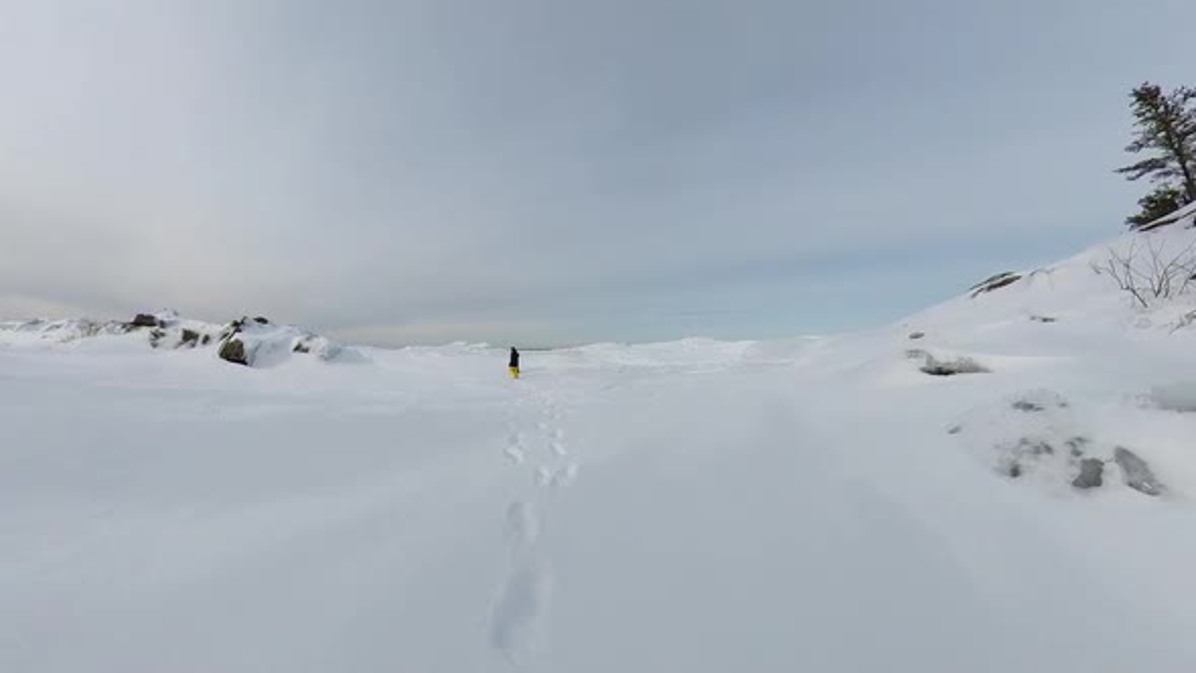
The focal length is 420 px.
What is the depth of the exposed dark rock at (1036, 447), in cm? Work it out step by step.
Opposite edges: (1019, 444), (1054, 451)
Actual size ~ 31.9 cm
Apparent size = sqrt((1054 - 1019)**2 + (451 - 444)**2) = 36 px
Distance = focal length * actual size / apparent size = 420 * 31.9 / 36 = 372.2 cm
